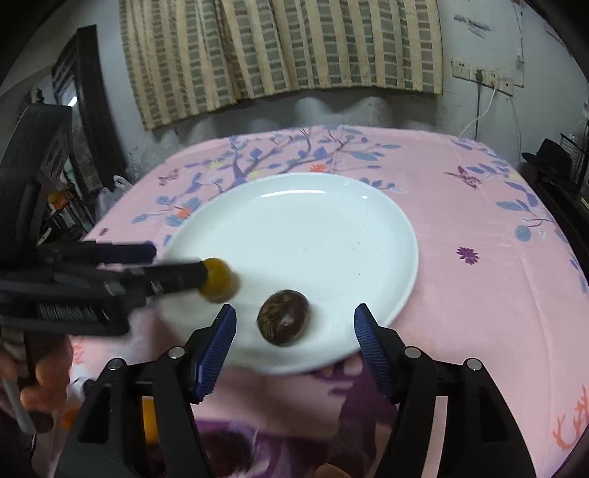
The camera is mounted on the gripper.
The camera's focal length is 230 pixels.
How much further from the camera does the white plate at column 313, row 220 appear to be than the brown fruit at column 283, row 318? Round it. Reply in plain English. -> The depth gap between the brown fruit at column 283, row 318 and the farther white plate at column 313, row 220 is 11 cm.
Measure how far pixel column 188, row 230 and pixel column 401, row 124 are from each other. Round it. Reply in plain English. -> The estimated distance from pixel column 401, row 124 to pixel column 188, row 230 is 92 cm.
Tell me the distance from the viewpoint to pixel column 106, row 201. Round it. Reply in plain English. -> The range from the camera to pixel column 106, row 201 is 87 cm.
